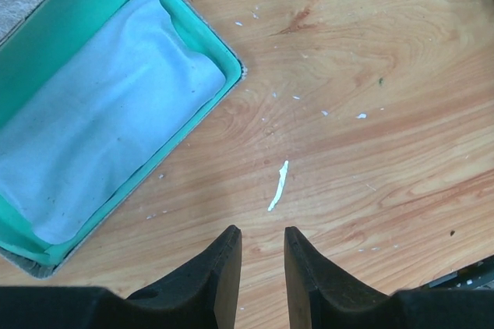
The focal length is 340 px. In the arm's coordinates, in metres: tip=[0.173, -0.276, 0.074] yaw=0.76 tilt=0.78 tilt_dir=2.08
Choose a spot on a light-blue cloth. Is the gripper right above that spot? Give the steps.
Light-blue cloth: at (131, 87)
Going straight down, the gripper lands at: (237, 207)
Error right in the image ≈ -0.060 m
Error up in the image ≈ 0.069 m
Image right, in the arm's axes = (cos(yaw), sin(yaw)) = (cos(0.76), sin(0.76)) = (0.725, 0.689)
Image up, in the arm's axes = (-sin(yaw), cos(yaw)) = (-0.689, 0.725)
Move = error right × image right + error up × image up = -0.060 × (0.725, 0.689) + 0.069 × (-0.689, 0.725) = (-0.091, 0.009) m
Goal = tip + move = (0.173, -0.276) + (-0.091, 0.009) = (0.082, -0.267) m
Distance to move = √((-0.091)² + 0.009²) = 0.091 m
Lined up (within 0.02 m)? 0.091 ≥ 0.02, so no
